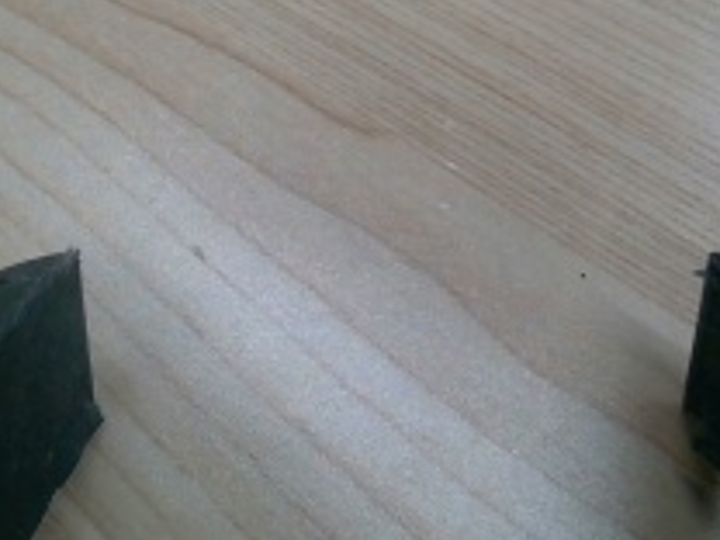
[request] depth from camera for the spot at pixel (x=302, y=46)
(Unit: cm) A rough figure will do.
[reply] ~13 cm
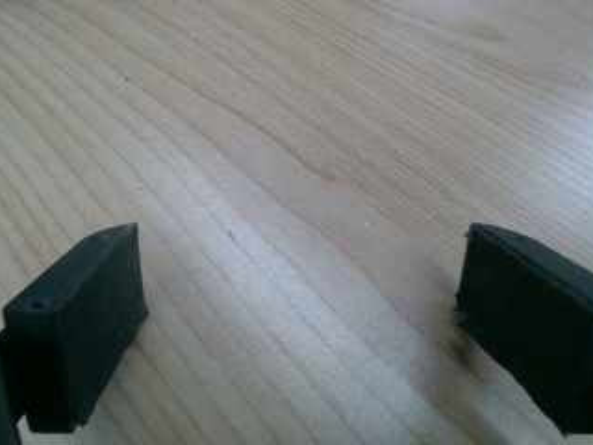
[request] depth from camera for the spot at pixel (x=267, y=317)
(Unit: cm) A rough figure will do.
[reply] ~10 cm
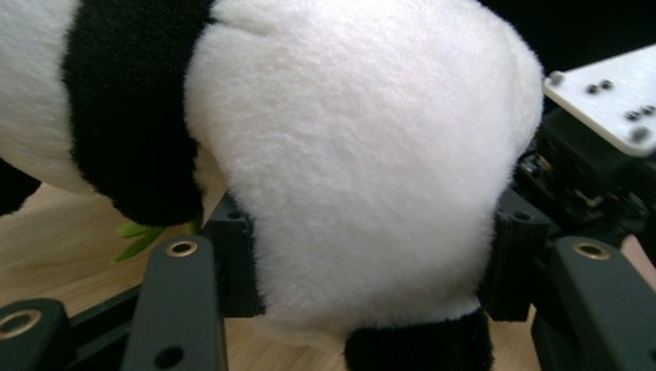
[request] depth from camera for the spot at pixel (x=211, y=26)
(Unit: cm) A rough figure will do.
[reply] ~8 cm
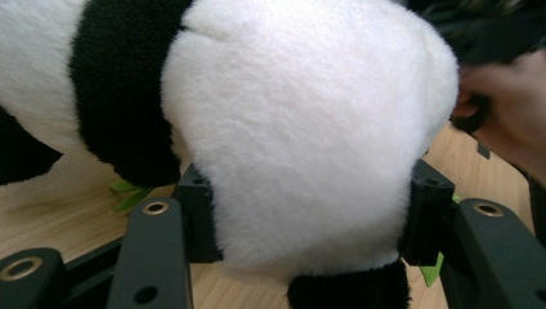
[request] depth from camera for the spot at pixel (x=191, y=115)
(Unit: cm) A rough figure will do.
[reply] ~8 cm
